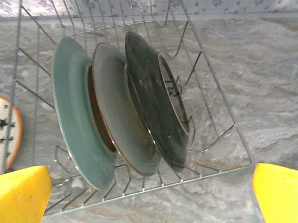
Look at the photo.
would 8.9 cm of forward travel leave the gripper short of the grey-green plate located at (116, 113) Yes
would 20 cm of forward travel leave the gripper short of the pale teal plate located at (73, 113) No
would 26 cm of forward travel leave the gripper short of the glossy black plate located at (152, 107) No
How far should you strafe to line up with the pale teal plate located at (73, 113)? 8.3 cm to the left
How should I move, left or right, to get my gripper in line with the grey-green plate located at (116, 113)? Left
